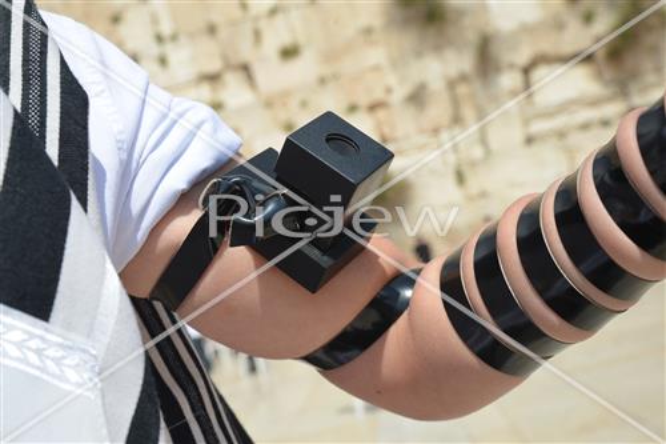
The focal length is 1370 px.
What's the z-distance of the black tefillin box from the camera?
Answer:
roughly 74.2 cm
Estimate the camera's range to the white shirt sleeve.
Answer:
roughly 73.7 cm
From the camera, how far is point (469, 371)?
Answer:
roughly 76.4 cm
Does point (545, 300) sit beyond the 200 cm mark from the camera?
Answer:
no
How far does the camera sit from point (350, 168)?
Answer:
roughly 73.9 cm
I want to know how far point (23, 39) is from the camera.
Answer:
roughly 69.1 cm
